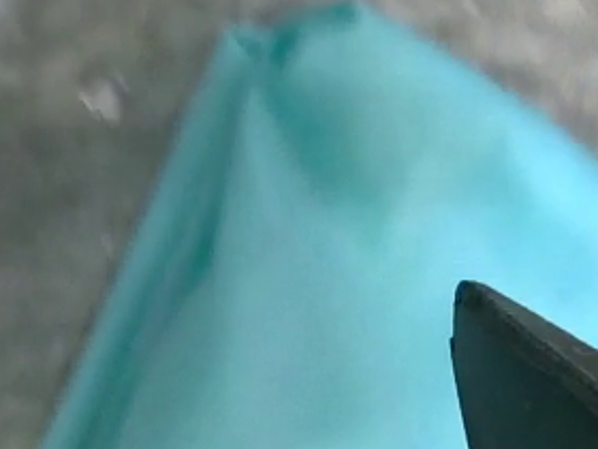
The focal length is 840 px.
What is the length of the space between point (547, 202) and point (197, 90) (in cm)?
9.9

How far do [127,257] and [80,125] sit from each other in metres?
0.038

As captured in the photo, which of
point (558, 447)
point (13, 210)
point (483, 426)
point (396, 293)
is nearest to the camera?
point (558, 447)

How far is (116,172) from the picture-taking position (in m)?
0.209

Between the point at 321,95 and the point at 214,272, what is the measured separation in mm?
50

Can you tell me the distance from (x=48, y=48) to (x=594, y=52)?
19.2 cm

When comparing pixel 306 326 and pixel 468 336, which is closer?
pixel 468 336

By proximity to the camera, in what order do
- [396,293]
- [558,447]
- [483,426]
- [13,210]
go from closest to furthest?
[558,447] → [483,426] → [13,210] → [396,293]

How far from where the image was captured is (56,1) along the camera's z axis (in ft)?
0.615

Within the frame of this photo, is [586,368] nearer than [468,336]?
Yes

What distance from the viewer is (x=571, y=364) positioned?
105mm

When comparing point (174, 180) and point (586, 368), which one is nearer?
point (586, 368)

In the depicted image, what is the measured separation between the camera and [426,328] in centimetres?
22.9

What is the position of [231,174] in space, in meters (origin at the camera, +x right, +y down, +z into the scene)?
(-0.017, -0.012, 0.204)

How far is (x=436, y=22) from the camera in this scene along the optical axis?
25.1 centimetres

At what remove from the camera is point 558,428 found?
0.102 meters

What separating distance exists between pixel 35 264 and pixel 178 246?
0.036 metres

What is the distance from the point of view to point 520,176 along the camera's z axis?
224 mm

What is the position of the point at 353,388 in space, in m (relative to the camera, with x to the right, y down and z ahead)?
(0.014, 0.043, 0.223)

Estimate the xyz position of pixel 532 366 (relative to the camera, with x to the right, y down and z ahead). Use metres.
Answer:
(0.030, 0.018, 0.111)

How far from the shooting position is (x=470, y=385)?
5.50 inches

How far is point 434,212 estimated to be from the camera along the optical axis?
0.712 ft

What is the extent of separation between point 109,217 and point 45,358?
0.040m
